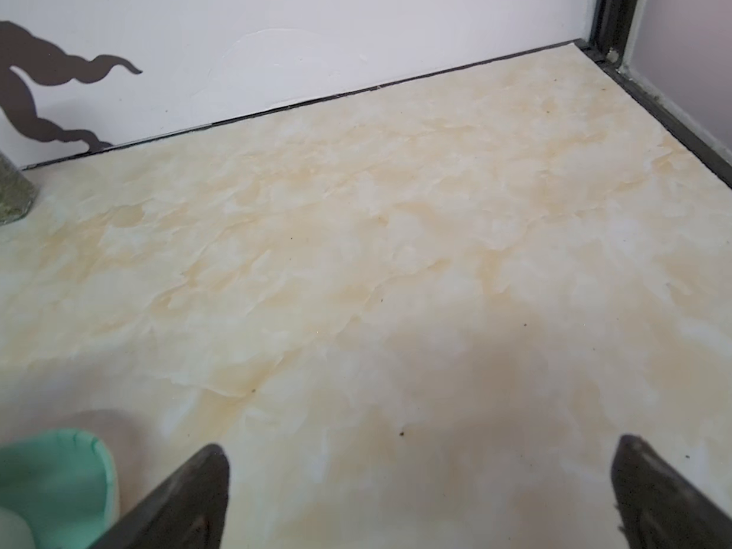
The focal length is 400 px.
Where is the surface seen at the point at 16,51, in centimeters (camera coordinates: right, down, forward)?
(-31.9, -19.5, 39.5)

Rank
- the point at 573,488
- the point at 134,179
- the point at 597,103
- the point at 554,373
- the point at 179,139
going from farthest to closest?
the point at 179,139 > the point at 134,179 > the point at 597,103 > the point at 554,373 > the point at 573,488

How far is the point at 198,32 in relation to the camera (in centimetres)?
39.1

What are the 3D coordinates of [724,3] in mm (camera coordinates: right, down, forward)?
(285, -202, 264)

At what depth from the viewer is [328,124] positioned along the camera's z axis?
0.360 m

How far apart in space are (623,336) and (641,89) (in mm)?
320

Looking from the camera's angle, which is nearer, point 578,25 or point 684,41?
point 684,41

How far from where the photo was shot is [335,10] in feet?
1.248

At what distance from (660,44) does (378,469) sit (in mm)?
435

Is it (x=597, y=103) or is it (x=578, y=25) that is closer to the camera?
(x=597, y=103)

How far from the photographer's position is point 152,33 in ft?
1.280

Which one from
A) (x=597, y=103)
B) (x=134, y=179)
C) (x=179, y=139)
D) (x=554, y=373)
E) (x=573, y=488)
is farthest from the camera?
(x=179, y=139)

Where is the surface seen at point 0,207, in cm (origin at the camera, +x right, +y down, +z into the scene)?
(-29.0, -5.3, 35.9)

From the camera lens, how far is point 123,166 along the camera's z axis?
1.282 feet

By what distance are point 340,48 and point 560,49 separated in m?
0.225

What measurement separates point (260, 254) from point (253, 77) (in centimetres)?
23.3

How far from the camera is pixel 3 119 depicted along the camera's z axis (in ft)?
1.427

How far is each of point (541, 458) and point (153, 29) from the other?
0.457 m

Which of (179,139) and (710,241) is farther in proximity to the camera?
(179,139)

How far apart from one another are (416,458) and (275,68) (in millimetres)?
379

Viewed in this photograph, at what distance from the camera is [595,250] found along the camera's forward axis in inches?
8.65

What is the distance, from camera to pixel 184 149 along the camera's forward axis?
0.386 m

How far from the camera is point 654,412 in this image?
16.9 centimetres
